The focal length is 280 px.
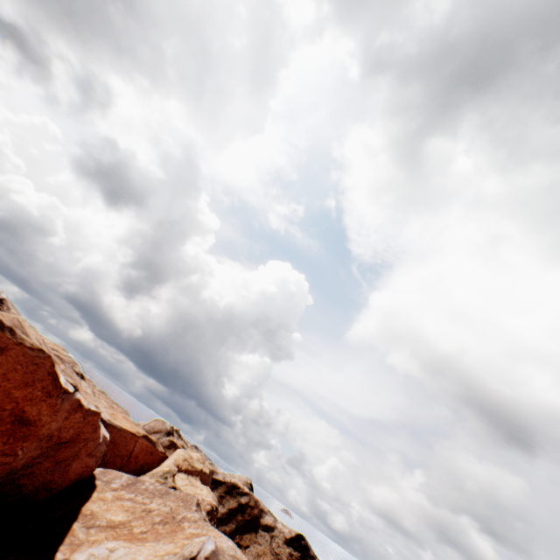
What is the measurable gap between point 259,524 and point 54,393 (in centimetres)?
4140

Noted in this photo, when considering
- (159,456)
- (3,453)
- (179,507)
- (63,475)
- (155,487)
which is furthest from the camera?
(159,456)

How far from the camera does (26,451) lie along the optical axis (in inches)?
598

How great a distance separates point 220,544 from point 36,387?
15544 millimetres

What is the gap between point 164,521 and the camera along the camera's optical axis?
19922 millimetres

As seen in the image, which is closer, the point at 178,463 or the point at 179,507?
the point at 179,507

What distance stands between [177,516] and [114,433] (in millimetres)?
16073

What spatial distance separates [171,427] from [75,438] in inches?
1596

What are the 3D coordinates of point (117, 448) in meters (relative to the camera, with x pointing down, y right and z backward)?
(19.57, -18.86, -32.53)

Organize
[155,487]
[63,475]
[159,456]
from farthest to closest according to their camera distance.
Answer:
1. [159,456]
2. [155,487]
3. [63,475]

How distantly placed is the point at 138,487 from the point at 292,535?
97.2 feet

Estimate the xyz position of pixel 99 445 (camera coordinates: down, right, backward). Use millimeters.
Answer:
(13380, -14580, -22594)

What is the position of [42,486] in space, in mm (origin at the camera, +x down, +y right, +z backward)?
(14019, -16094, -18969)

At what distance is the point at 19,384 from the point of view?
12.7 metres

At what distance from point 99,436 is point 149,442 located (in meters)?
16.6

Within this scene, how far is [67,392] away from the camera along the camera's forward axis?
16.0 m

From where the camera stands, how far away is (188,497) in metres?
23.2

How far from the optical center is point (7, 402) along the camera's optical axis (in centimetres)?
1264

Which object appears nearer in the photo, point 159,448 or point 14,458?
point 14,458

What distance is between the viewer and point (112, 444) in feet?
105

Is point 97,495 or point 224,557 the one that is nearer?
point 224,557

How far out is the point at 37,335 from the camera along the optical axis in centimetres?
3491

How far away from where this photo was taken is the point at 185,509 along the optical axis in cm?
2159
